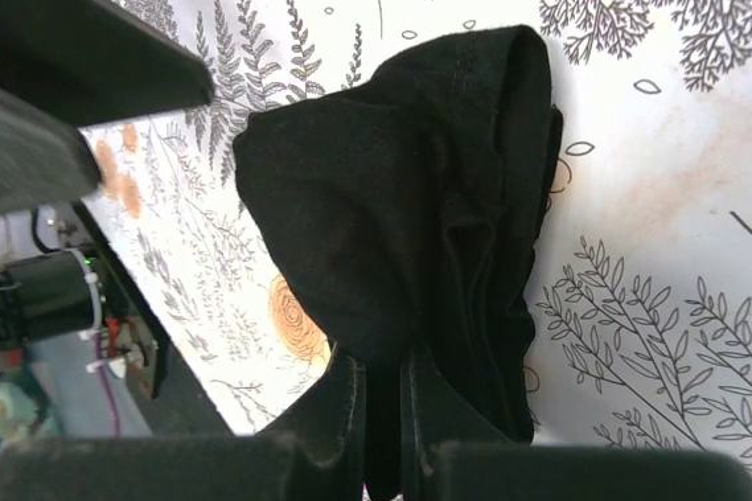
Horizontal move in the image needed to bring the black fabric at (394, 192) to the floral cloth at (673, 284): right.
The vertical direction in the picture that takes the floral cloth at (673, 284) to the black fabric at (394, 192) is up.
